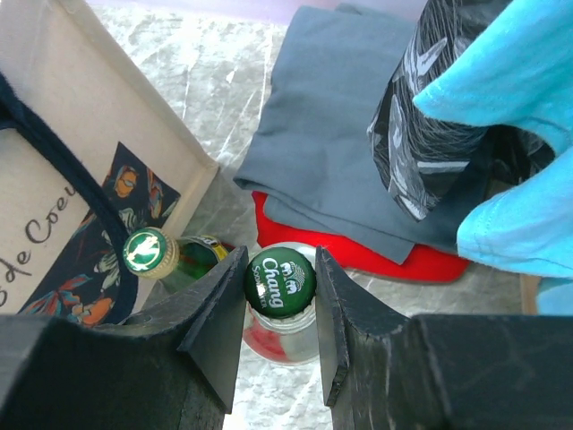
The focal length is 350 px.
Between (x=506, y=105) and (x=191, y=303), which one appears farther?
(x=506, y=105)

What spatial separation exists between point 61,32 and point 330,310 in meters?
0.20

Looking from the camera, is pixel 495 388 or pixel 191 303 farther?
pixel 191 303

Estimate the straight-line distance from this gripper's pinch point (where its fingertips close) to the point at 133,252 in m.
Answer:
0.09

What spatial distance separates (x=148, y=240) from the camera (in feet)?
0.63

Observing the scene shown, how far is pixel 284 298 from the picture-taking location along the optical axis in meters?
0.09

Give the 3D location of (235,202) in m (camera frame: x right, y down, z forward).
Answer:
(-0.065, -0.013, 0.396)

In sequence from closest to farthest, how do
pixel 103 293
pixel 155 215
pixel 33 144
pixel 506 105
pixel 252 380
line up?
pixel 252 380 → pixel 506 105 → pixel 33 144 → pixel 103 293 → pixel 155 215

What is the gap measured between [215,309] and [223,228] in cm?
31.0

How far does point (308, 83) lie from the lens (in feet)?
1.17

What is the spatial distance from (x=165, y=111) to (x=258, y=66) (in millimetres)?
193

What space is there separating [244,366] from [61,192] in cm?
19.2

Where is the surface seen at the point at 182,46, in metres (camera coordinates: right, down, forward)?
(-0.149, -0.225, 0.470)

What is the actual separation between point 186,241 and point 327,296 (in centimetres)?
16.2

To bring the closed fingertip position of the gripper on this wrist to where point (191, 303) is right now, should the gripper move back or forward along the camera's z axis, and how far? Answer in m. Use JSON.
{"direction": "back", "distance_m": 0.064}

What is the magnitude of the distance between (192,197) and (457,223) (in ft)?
0.89

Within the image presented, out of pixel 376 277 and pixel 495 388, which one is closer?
pixel 495 388

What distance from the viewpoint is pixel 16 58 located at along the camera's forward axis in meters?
0.16

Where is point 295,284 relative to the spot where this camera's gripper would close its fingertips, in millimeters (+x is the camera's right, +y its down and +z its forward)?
(6, 2, -48)

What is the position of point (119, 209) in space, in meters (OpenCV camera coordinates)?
(-0.133, -0.003, 0.268)

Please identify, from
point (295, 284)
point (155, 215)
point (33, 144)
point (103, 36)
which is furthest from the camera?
point (155, 215)

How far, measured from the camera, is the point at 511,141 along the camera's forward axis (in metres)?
0.32

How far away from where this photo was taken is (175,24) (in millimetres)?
482

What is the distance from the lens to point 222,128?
16.77 inches

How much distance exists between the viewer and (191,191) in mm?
392

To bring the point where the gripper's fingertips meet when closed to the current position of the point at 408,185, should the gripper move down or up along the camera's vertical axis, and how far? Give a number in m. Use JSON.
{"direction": "up", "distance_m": 0.036}

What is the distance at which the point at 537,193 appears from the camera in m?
0.14
